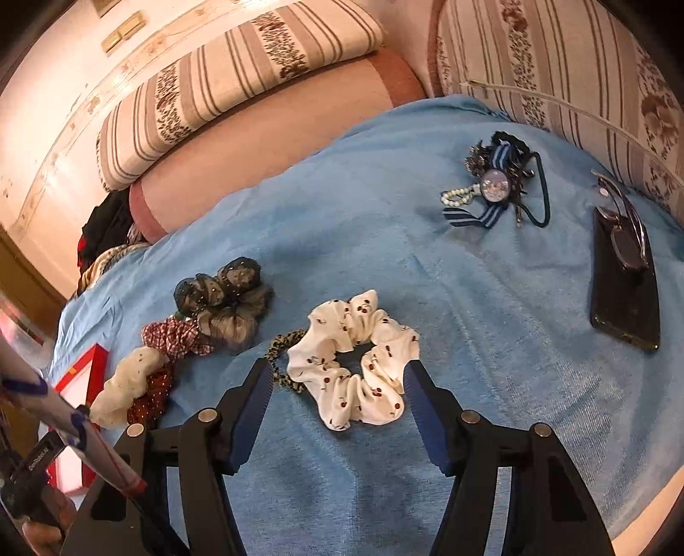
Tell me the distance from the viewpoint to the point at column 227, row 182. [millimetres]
Around 517 millimetres.
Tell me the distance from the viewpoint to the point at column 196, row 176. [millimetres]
Around 495 millimetres.
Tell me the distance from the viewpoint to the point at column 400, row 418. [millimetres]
Around 148 millimetres.
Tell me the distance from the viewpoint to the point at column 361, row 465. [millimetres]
Around 127 millimetres.
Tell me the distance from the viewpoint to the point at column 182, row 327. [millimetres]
Around 227 millimetres.
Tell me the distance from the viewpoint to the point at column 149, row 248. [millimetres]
Around 551 millimetres.
